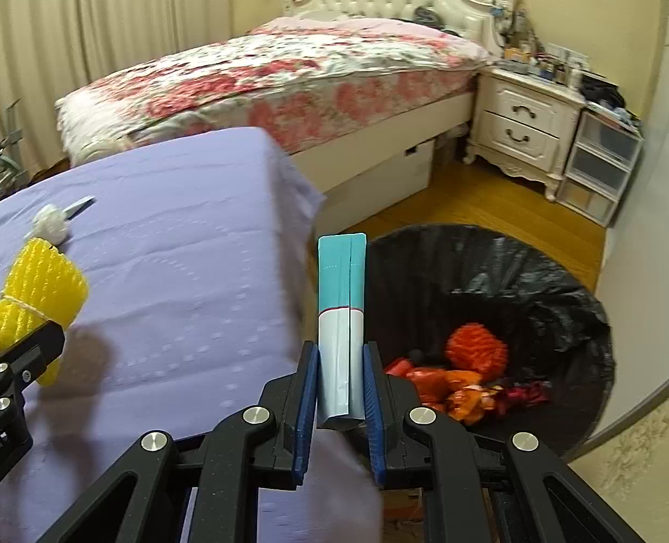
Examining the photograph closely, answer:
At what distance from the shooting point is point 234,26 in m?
2.46

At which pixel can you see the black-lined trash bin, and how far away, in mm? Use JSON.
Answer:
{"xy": [529, 267], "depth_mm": 314}

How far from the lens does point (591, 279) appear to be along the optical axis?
102.6cm

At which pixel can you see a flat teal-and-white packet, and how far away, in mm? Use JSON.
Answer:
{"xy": [340, 321], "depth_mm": 126}

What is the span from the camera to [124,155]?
367 mm

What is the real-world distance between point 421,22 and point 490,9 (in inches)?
16.96

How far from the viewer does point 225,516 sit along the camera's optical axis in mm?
47

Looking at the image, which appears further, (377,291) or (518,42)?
(518,42)

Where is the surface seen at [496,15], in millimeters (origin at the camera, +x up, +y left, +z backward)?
(1407, -879, -1260)

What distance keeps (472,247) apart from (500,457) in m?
0.31

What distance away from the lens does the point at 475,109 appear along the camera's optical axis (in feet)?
4.90

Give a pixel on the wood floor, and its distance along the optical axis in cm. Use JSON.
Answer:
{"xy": [476, 203], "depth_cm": 137.0}

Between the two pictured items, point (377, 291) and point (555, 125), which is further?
point (555, 125)

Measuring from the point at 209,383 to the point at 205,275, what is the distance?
7.6 centimetres

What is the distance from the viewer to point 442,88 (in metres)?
1.16

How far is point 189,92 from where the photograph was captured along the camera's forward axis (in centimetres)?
58.6

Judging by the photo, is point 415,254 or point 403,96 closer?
point 415,254

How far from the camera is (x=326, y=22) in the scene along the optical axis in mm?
1673

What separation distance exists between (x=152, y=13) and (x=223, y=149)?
2.85 metres

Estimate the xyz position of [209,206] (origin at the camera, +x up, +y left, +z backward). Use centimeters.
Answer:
(5.3, 10.2, -25.4)
